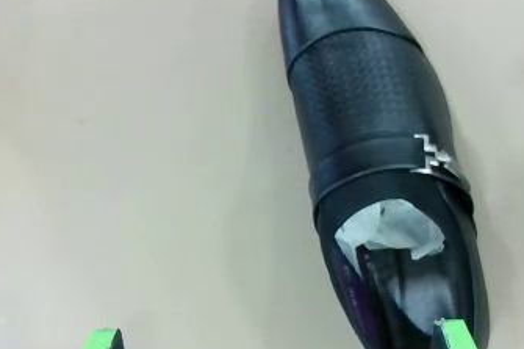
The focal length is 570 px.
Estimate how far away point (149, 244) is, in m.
0.41
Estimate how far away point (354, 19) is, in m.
0.32
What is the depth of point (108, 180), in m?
0.42
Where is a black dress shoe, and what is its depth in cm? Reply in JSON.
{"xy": [387, 183], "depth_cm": 26.9}
